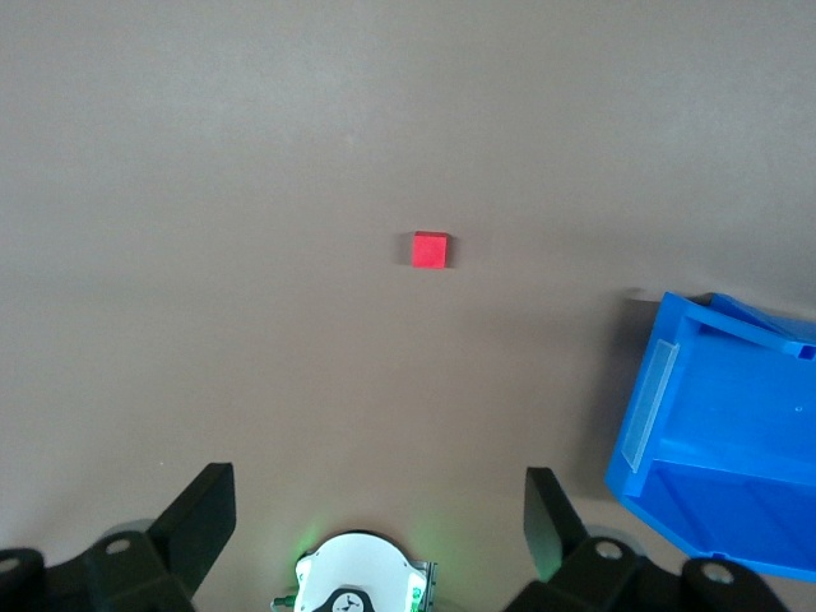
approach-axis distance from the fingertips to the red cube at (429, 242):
38.2cm
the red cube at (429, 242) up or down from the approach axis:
up
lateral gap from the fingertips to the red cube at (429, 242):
2.8cm to the right
